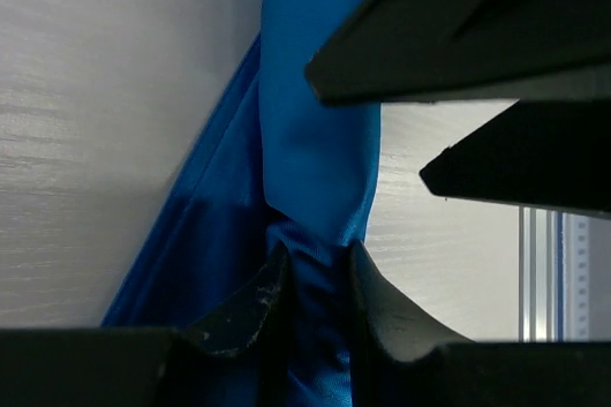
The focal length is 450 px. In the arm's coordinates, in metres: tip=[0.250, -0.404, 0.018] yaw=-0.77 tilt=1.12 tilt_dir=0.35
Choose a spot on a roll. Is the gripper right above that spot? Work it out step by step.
Roll: pixel (318, 158)
Where the gripper would land: (317, 251)
Gap right in the picture ≈ -0.011 m
Gap up in the picture ≈ 0.028 m
Picture right, in the arm's axes = (cos(yaw), sin(yaw)) = (cos(-0.77), sin(-0.77)) = (0.718, -0.696)
Picture up, in the arm's axes = (-sin(yaw), cos(yaw)) = (0.696, 0.718)
Move = gap right · picture right + gap up · picture up = -0.011 · (0.718, -0.696) + 0.028 · (0.696, 0.718) = (0.012, 0.028) m
Target = tip + move = (0.250, -0.404) + (0.012, 0.028) = (0.262, -0.376) m
Length of the move = √(0.012² + 0.028²) = 0.030 m
Lined up (within 0.02 m)? 0.030 ≥ 0.02, so no
